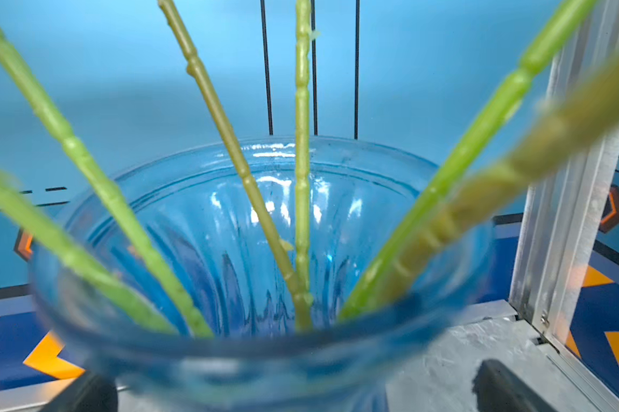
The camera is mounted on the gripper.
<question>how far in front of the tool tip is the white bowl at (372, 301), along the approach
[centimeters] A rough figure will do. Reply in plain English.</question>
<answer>I don't see a white bowl.</answer>
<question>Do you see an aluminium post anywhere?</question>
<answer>yes</answer>
